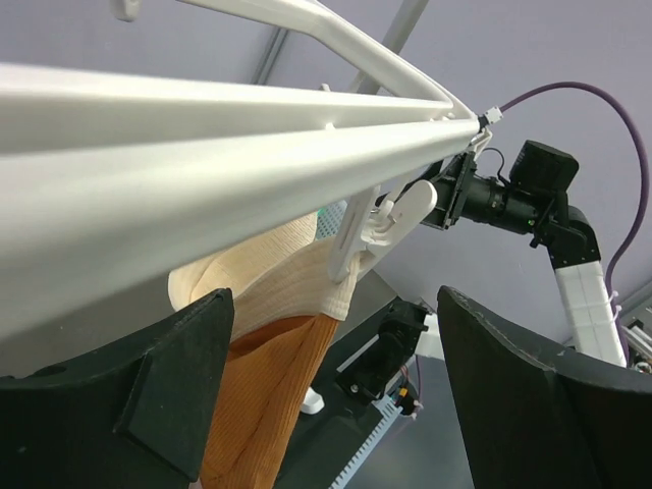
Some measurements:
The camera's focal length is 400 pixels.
1. Measure how much further back the surface at (257, 73) is relative to the surface at (10, 370). Use a full sentence.
With the surface at (10, 370) set to zero depth, the surface at (257, 73) sits at 67.0 cm.
2. The surface at (327, 473) and the surface at (38, 26): how much farther off is the second one? Use a full sentence.
Taking the surface at (327, 473) as the reference, the surface at (38, 26) is farther away by 13.9 cm.
3. Need depth of the surface at (585, 447) from the camera. Use a full sentence.
The camera's distance to the surface at (585, 447) comes out to 6.0 cm.
